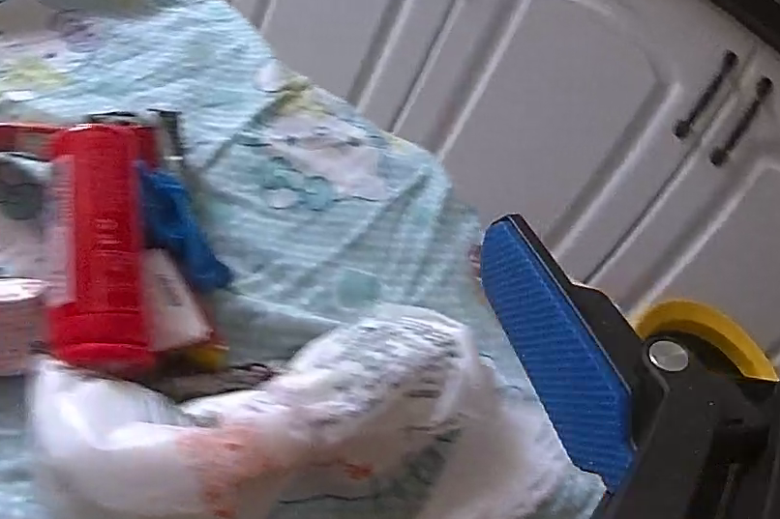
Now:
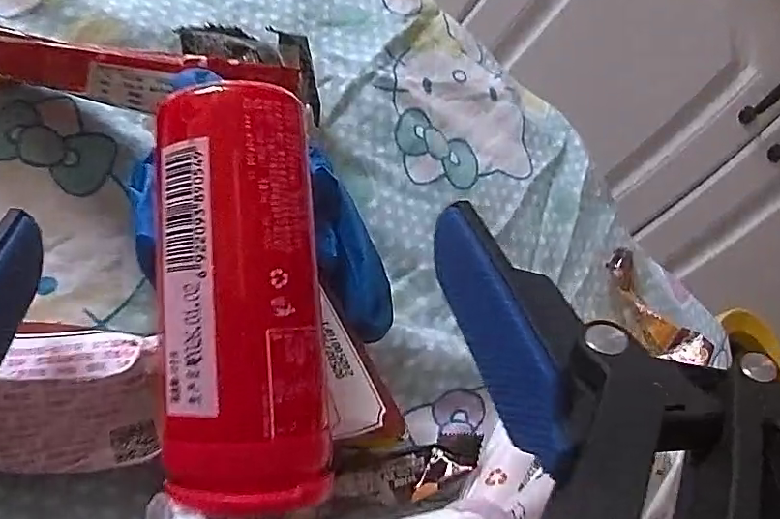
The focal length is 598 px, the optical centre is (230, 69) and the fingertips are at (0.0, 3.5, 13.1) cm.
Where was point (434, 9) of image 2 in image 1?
[305, 84]
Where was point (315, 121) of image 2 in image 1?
[184, 166]
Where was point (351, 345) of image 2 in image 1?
[187, 292]
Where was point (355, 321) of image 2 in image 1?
[192, 279]
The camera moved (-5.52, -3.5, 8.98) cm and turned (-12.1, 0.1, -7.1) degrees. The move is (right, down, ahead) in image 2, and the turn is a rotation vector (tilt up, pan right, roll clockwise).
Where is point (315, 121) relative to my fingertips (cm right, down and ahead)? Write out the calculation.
Match in image 1: (184, 166)
Lens distortion: small
Corrected for the turn = (184, 166) rotated by (12.1, -0.1, 7.1) degrees = (180, 33)
Shift in x = 180 − 315 = -135 px
Pixels from centre = 180 − 230 = -50 px
Depth = (focal length × move right − pixels from centre × move ahead) / shift = (598 × (-5.52) − (-50) × 8.98) / (-135) = (-3300.96 − (-449)) / (-135) = -2851.96 / (-135) = 21.1 cm
Right of the camera = (x − centre x) × depth / focal length = (315 − 230) × 21.1 / 598 = 3.0 cm
Down from the camera = (y − centre y) × depth / focal length = (121 − 69) × 21.1 / 598 = 1.8 cm
From the fingertips = (right, down, depth) − fingertips = (3.0, 1.8, 21.1) − (0.0, 3.5, 13.1) = (3.0, -1.7, 8.0) cm
Between the fingers? no
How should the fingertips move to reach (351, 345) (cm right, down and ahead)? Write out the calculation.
Match in image 1: (187, 292)
Lens distortion: significant, but it mostly cancels in the depth
Corrected for the turn = (187, 292) rotated by (12.1, -0.1, 7.1) degrees = (170, 151)
Shift in y = 151 − 345 = -194 px
Pixels from centre = 151 − 69 = 82 px
Depth = (focal length × move down − pixels from centre × move ahead) / shift = (598 × (-3.5) − 82 × 8.98) / (-194) = (-2093 − 736.36) / (-194) = -2829.36 / (-194) = 14.6 cm
Right of the camera ≈ 3.3 cm
Down from the camera ≈ 7.4 cm
From the fingertips = (right, down, depth) − fingertips = (3.3, 7.4, 14.6) − (0.0, 3.5, 13.1) = (3.3, 3.9, 1.5) cm
Between the fingers? no
